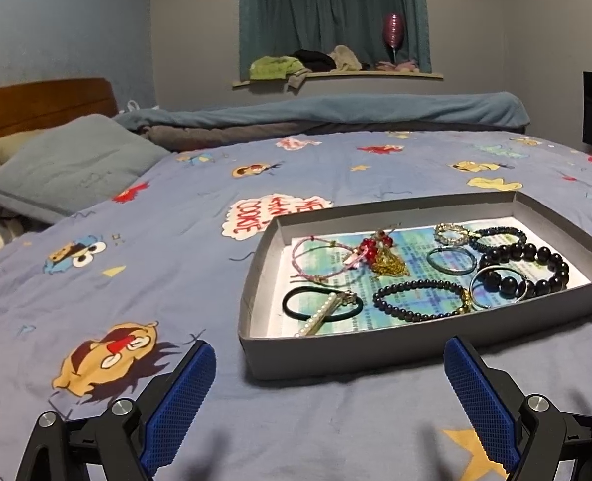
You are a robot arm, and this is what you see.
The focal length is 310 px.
The flat grey box near (430, 353) appears at a camera distance of 6.0in.
From the lens, the bed near (281, 477) is about 4.2in away.
Pixel (459, 145) is at a depth of 30.4in.
